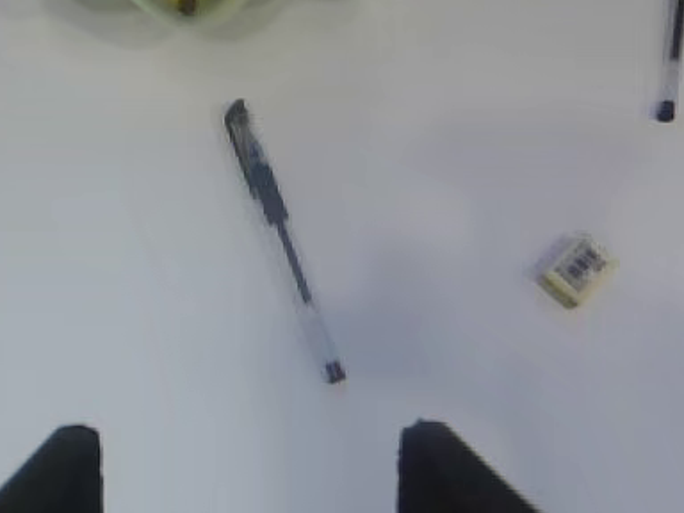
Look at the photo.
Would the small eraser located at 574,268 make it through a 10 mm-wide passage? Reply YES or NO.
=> NO
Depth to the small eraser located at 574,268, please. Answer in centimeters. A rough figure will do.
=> roughly 42 cm
